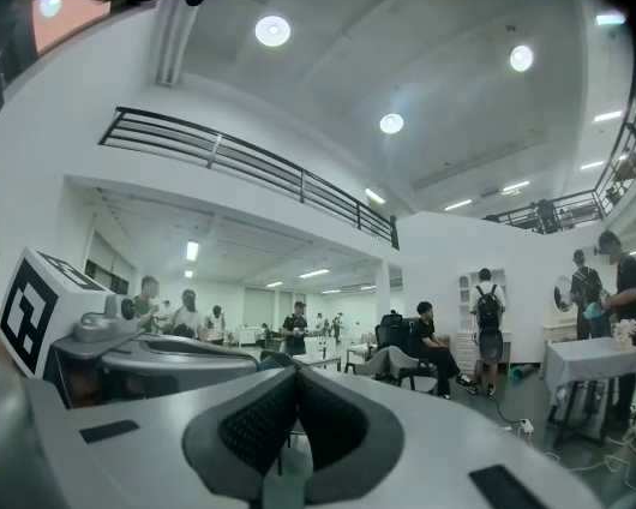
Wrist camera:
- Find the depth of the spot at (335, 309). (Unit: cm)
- I'd estimate 734.8 centimeters.
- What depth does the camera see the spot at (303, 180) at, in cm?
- Around 344.8 centimeters.
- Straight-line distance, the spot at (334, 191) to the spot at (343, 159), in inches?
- ~56.0 inches
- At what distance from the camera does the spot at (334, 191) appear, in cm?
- Roughly 433.9 centimeters.
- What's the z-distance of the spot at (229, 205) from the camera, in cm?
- Its depth is about 220.5 centimeters.
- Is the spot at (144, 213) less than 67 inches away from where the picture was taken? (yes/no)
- no
